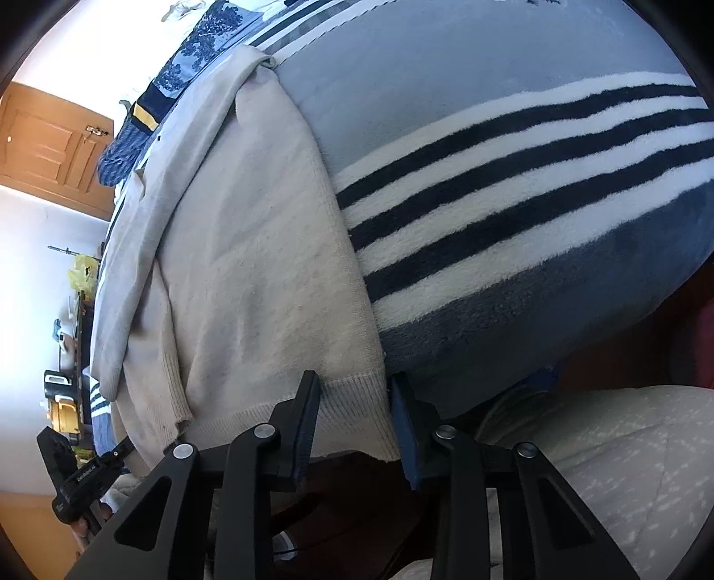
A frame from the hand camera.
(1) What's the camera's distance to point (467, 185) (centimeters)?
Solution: Around 10.0 cm
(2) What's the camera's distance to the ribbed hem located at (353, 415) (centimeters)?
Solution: Around 11.0 cm
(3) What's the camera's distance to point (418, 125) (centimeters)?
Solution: Around 11.3 cm
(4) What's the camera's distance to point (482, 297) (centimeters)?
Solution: Around 9.3 cm
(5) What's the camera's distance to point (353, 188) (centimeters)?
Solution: Around 12.5 cm
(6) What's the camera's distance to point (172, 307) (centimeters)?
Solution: Around 18.8 cm
